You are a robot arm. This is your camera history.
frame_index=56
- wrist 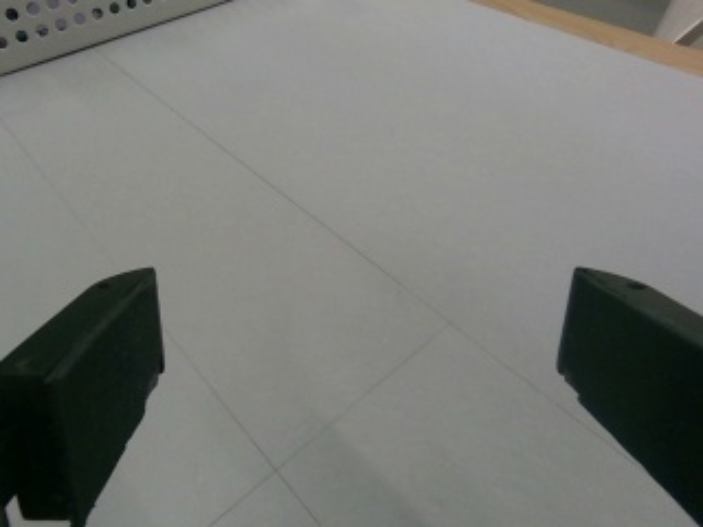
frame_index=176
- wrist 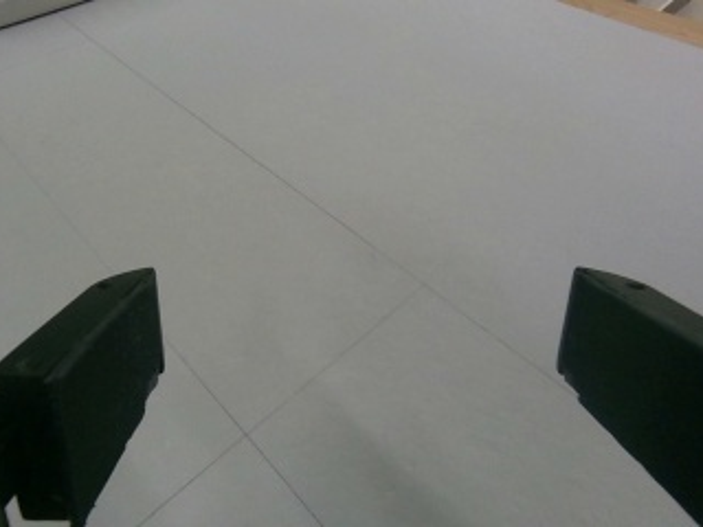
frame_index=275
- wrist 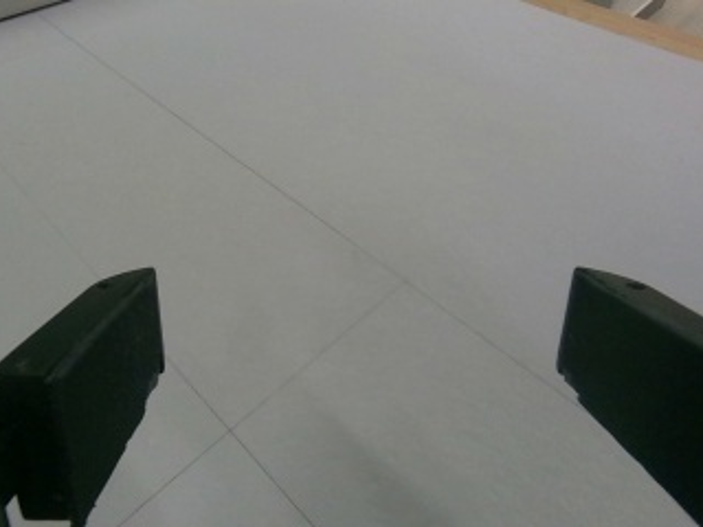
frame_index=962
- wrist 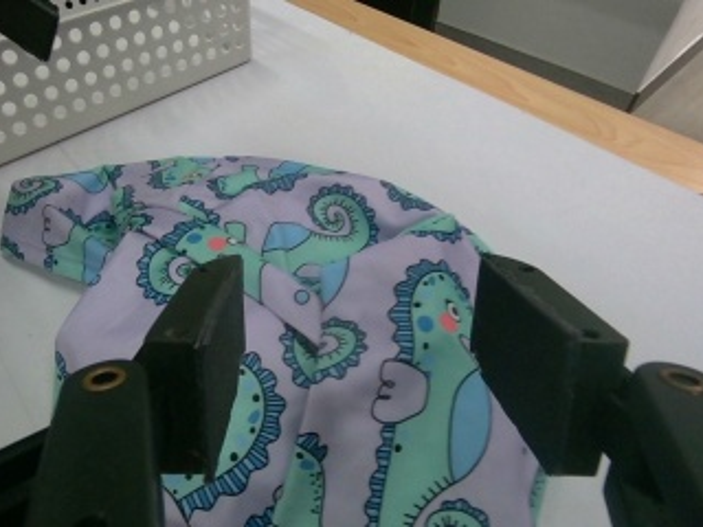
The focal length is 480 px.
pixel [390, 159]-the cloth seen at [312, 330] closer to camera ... The cloth seen at [312, 330]
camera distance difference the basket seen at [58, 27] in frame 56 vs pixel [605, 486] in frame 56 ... 18 centimetres
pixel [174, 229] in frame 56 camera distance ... 24 centimetres
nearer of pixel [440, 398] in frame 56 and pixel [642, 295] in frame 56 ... Pixel [642, 295] in frame 56
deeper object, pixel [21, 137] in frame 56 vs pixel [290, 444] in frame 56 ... Pixel [21, 137] in frame 56
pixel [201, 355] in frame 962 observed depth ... 7 centimetres
